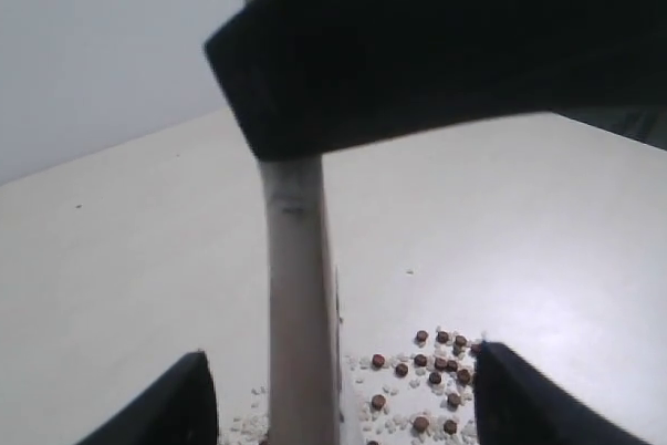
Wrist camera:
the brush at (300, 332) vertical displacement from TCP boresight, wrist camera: 2.7 centimetres up
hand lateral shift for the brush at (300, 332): 0.8 centimetres left
